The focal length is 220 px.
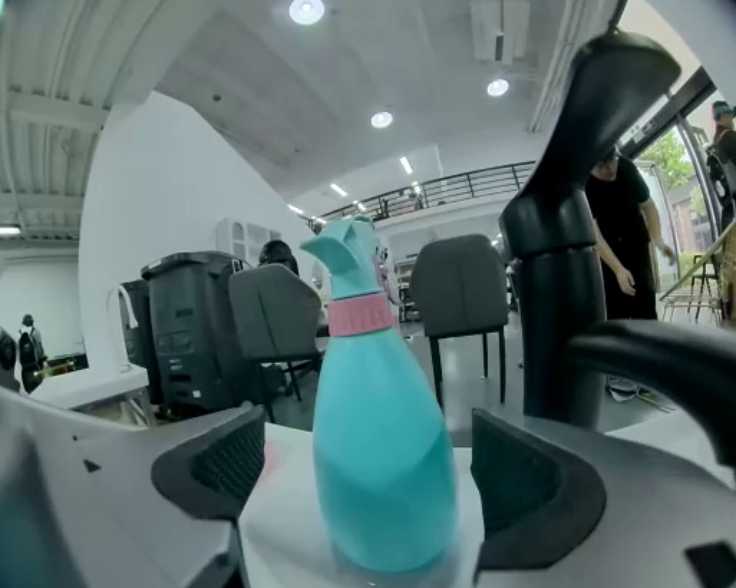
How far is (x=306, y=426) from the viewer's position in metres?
0.99

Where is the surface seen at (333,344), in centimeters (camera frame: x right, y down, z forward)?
(-1.8, 2.6, 10.8)

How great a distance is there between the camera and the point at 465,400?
1009 mm

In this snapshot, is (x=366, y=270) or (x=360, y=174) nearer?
(x=366, y=270)

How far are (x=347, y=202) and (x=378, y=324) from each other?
7568 millimetres

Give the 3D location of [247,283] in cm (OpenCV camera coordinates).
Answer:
(-50.4, -5.0, 84.2)

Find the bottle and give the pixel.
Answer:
(382, 449)

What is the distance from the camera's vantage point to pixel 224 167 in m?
2.50

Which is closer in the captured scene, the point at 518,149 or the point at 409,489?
the point at 409,489

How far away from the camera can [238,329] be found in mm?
889

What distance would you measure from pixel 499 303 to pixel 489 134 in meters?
6.37

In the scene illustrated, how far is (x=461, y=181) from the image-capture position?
5241 mm

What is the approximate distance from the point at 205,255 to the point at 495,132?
22.571 ft

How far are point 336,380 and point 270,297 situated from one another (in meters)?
0.85

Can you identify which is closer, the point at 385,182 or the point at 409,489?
the point at 409,489

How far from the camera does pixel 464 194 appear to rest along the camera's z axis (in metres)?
5.23

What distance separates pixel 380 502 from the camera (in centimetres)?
7.1

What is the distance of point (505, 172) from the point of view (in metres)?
4.70
